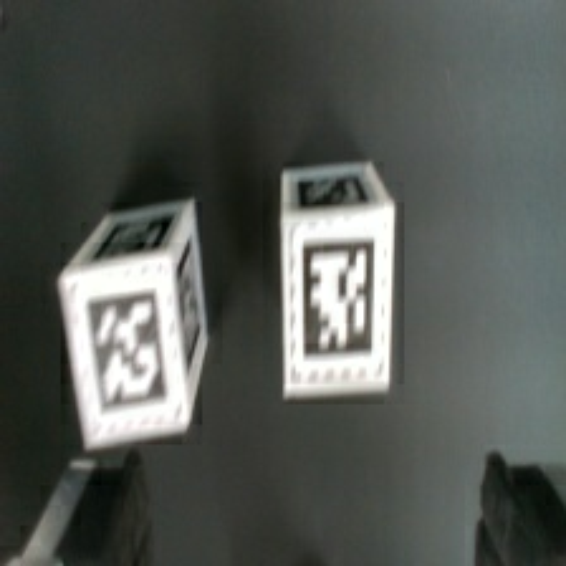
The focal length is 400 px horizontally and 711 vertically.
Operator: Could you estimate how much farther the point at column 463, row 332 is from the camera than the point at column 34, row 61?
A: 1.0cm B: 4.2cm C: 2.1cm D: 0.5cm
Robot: C
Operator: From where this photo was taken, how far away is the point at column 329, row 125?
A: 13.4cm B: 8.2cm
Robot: A
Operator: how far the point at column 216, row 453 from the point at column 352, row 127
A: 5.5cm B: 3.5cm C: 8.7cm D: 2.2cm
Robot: C
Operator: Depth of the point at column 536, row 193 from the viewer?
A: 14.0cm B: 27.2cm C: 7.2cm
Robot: A
